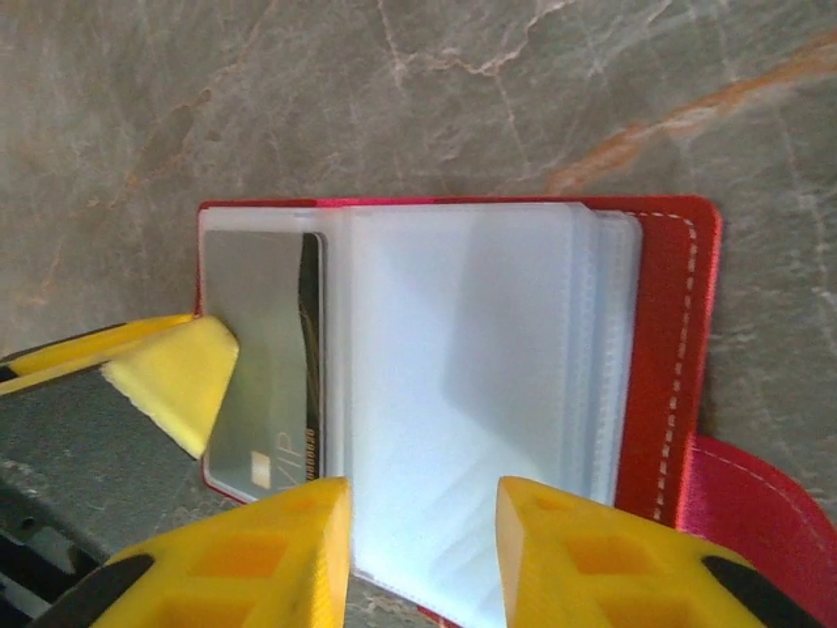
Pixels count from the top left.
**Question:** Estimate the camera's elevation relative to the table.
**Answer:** 10 cm

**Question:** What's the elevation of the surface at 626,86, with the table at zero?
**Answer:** 0 cm

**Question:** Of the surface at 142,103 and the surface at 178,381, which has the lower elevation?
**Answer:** the surface at 142,103

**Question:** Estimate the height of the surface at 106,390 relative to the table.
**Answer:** 5 cm

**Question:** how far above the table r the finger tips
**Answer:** 3 cm

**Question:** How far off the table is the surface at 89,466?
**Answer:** 6 cm

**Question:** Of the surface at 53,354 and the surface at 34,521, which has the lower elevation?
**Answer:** the surface at 53,354

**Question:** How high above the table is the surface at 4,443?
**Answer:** 7 cm

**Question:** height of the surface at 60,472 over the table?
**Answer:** 6 cm

